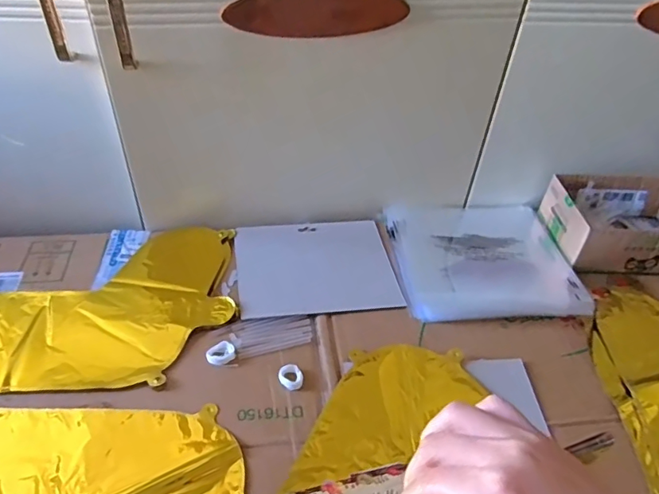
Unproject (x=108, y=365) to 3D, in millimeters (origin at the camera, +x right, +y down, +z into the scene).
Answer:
(-232, 125, 529)

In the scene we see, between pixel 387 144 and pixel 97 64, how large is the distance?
0.369 metres

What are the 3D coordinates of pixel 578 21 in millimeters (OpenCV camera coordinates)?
(294, -266, 640)

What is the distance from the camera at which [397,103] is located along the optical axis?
2.216 ft

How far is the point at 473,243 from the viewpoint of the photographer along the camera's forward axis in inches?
27.99

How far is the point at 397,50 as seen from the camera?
2.074 ft

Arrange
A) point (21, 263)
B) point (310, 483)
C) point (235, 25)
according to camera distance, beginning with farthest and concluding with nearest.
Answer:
point (21, 263) → point (235, 25) → point (310, 483)

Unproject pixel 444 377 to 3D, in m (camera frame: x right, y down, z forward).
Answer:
(0.119, 0.137, 0.539)

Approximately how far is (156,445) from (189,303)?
175 mm

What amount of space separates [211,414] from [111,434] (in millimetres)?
93

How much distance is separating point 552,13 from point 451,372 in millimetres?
446

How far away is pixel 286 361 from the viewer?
0.552 m

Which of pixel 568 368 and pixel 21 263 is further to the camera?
pixel 21 263

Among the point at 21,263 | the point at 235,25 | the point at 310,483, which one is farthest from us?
the point at 21,263

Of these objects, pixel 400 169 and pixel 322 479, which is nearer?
pixel 322 479

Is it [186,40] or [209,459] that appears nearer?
[209,459]

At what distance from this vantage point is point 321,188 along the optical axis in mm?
751

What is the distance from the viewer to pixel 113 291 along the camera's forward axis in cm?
60.5

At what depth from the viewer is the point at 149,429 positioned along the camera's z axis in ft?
1.564

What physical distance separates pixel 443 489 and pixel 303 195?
0.562 meters

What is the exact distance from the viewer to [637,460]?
1.627ft

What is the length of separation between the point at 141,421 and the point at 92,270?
241 millimetres

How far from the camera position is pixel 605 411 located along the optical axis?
1.754ft
